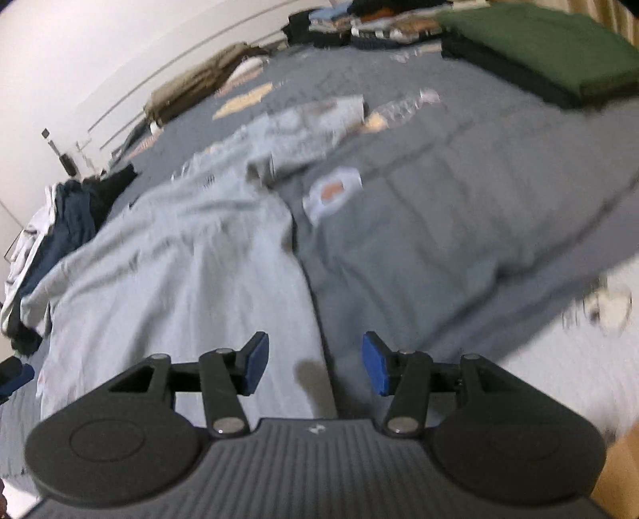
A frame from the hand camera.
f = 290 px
* **the point at <120, 120> distance from viewpoint:** 138.5cm
* **more remote of the point at <107, 280> and the point at <332, 193>:** the point at <107, 280>
* **the point at <363, 167>/the point at <291, 343> farther from lens:** the point at <363, 167>
* **lens-to-point at <432, 27> distance:** 55.0cm
* **lens-to-point at <523, 162> distance:** 20.4cm
